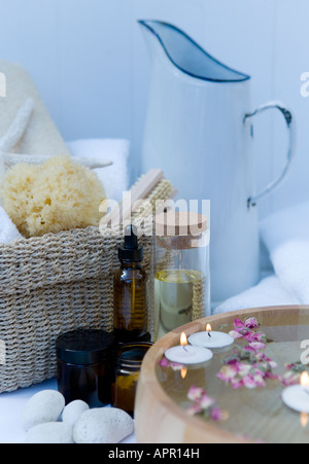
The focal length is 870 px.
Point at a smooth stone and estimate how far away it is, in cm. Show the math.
Pixel: (103, 426)
Endpoints: (74, 430), (133, 422)
Size in pixels = sqrt((133 - 74)^2 + (430 - 422)^2) = 60 px
Real size: about 5.1 cm
Depth = focal length * real size / size in pixels = 870 * 5.1 / 60 = 74.0 cm
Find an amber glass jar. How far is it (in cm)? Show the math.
Pixel: (86, 366)
Endpoints: (83, 329), (90, 406)
Size in pixels = sqrt((90 - 83)^2 + (406 - 329)^2) = 77 px
Real size: about 7.3 cm
Depth = focal length * real size / size in pixels = 870 * 7.3 / 77 = 82.5 cm
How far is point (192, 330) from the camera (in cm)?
78.6
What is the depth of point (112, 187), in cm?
106.1
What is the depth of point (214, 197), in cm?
106.9
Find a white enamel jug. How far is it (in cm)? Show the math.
Pixel: (209, 148)
Endpoints: (170, 25), (248, 286)
Size in pixels = sqrt((248 - 170)^2 + (286 - 25)^2) = 272 px
Real size: about 33.6 cm
Depth = focal length * real size / size in pixels = 870 * 33.6 / 272 = 107.5 cm
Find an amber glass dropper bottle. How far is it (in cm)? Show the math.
Pixel: (130, 291)
Endpoints: (130, 342), (131, 225)
Size in pixels = sqrt((131 - 130)^2 + (342 - 225)^2) = 117 px
Real size: about 11.7 cm
Depth = focal length * real size / size in pixels = 870 * 11.7 / 117 = 87.0 cm
